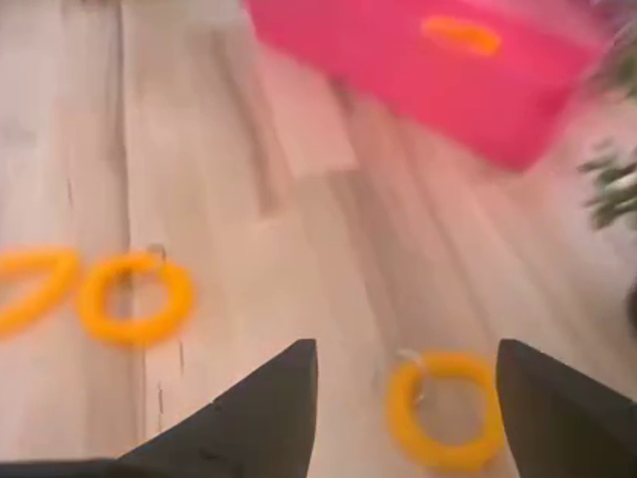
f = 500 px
Query: Hand frame: the orange spring keychain near (445, 410)'s up/down offset from the tool axis?
Result: The orange spring keychain near (445, 410) is 2.8 inches down.
Query: How far is the orange spring keychain near (445, 410) from me, looking through this camera?
Result: 8.3 inches or so.
Query: Sideways, where's the orange spring keychain near (445, 410) compared to the fingertips?
Result: 0.9 inches right, more or less.
